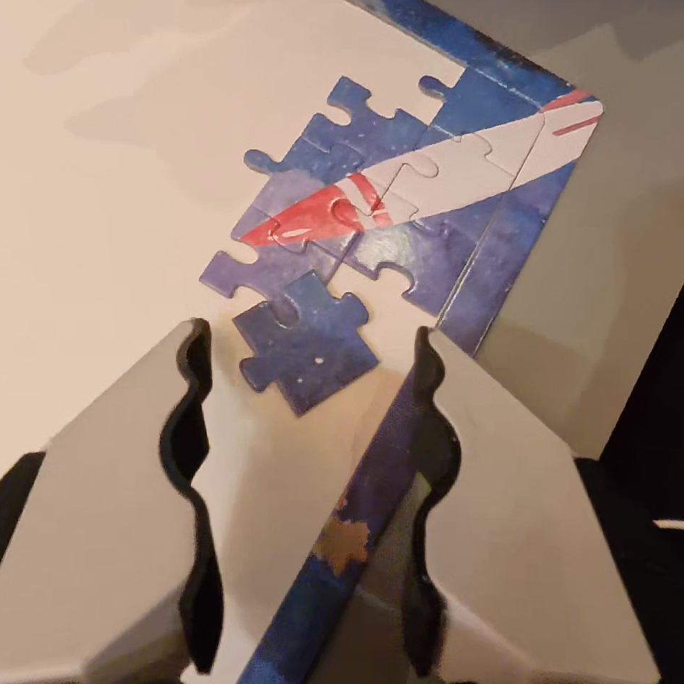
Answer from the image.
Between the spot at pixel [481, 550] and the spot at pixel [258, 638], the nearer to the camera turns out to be the spot at pixel [481, 550].
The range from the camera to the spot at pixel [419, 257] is 0.174 m.
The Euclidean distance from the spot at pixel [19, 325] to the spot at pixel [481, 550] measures 0.134 m.
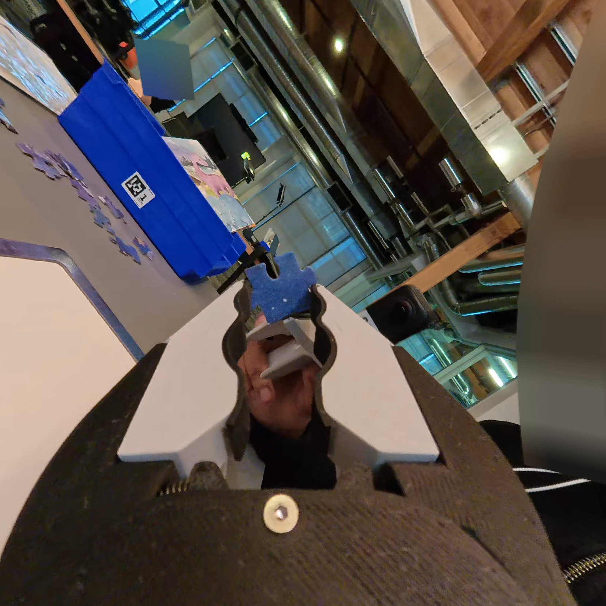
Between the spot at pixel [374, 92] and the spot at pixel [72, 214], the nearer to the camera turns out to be the spot at pixel [72, 214].
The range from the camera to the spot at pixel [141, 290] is 0.300 m.
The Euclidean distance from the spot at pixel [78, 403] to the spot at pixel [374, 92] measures 4.875 m.
